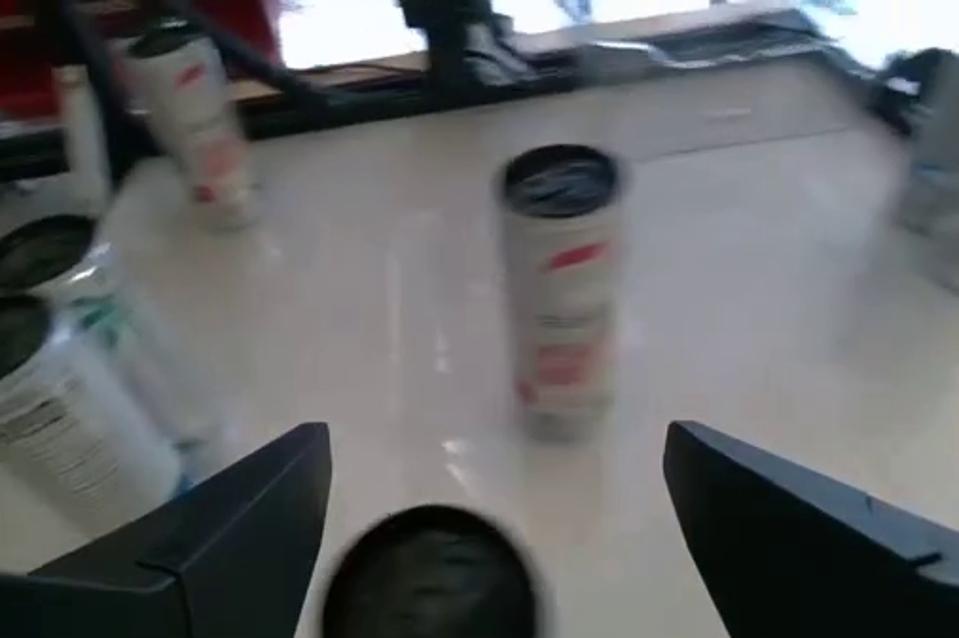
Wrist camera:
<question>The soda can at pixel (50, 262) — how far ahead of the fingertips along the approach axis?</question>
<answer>approx. 6.7 inches</answer>
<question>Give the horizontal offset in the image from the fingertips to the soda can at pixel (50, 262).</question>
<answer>7.4 inches left</answer>
